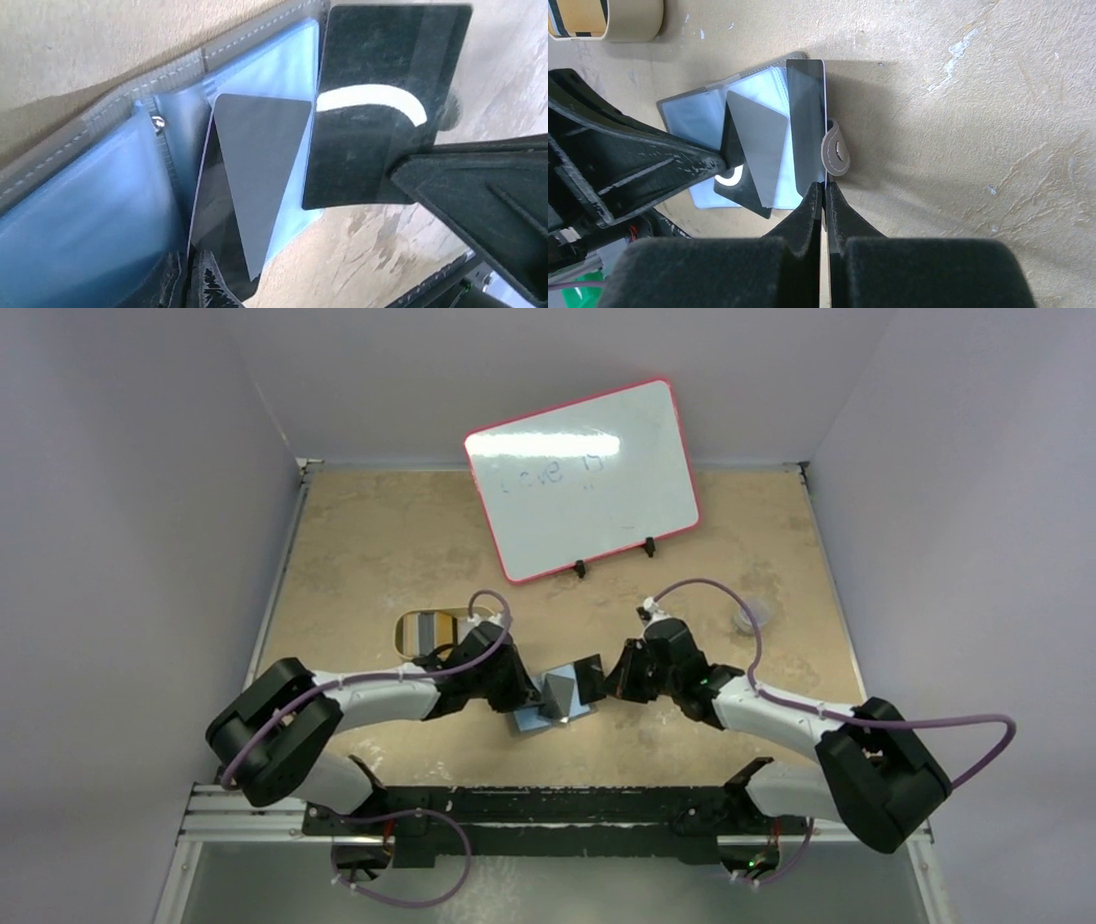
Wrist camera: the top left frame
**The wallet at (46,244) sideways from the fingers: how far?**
3.5 centimetres to the left or so.

